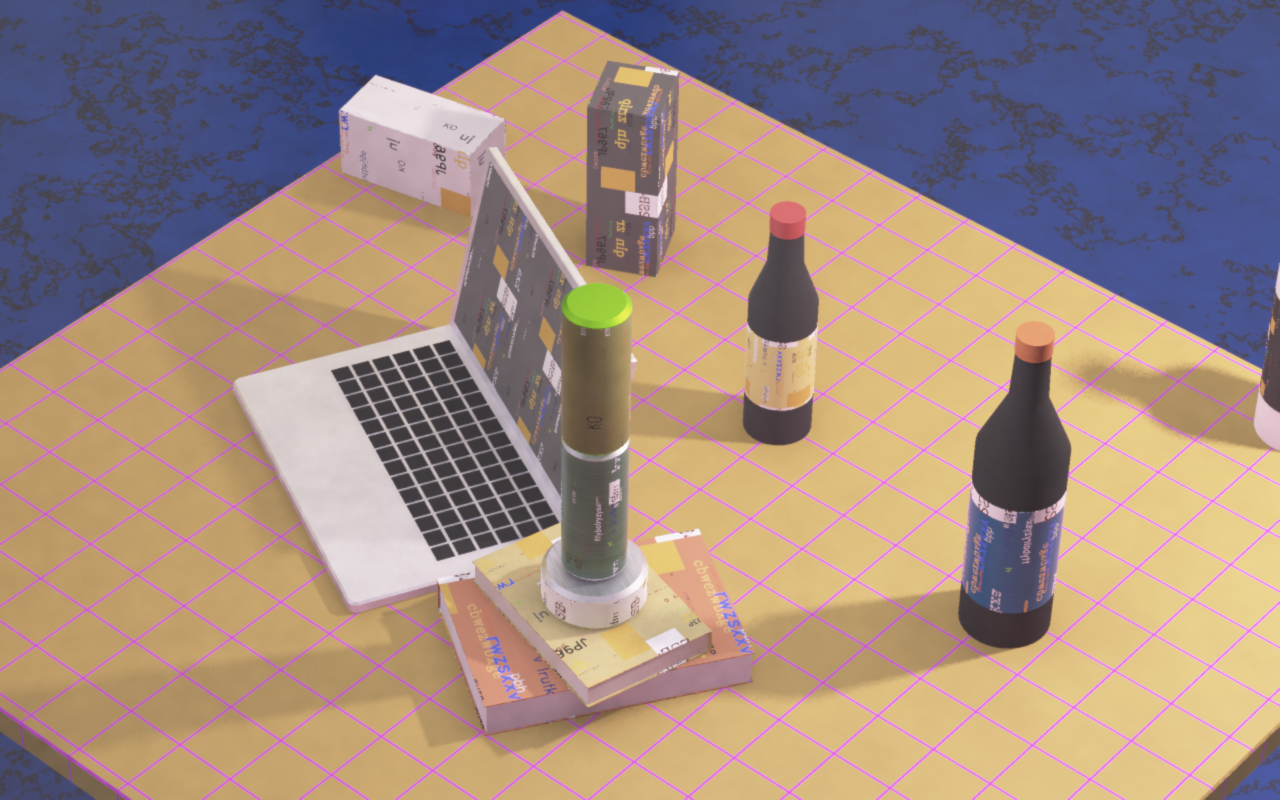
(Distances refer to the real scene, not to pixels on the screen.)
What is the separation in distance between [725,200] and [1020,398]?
65.4cm

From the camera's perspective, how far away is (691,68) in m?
4.652

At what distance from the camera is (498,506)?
10.219 feet

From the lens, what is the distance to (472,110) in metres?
3.439

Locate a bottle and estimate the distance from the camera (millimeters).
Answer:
(781,336), 3120 millimeters

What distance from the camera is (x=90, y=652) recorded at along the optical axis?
9.822 feet

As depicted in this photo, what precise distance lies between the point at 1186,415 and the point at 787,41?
5.124 feet

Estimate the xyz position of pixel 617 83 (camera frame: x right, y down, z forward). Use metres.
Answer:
(-0.020, -0.281, 3.293)

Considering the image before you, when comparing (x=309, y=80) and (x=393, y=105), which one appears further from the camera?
(x=309, y=80)

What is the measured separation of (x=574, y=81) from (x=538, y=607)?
797 mm

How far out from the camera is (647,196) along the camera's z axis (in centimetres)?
331.4

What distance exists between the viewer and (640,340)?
3304 millimetres

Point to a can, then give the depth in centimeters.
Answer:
(596, 368), 278.4 centimeters

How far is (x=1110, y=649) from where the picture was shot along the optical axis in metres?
3.015

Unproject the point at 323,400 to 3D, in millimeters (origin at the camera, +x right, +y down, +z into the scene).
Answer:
(-275, 0, 3217)

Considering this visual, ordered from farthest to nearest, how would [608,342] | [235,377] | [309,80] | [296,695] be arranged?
[309,80], [235,377], [296,695], [608,342]

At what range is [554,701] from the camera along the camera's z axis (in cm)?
292.9

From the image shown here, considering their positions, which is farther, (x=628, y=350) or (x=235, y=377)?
(x=235, y=377)

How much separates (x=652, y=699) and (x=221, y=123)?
5.803 ft
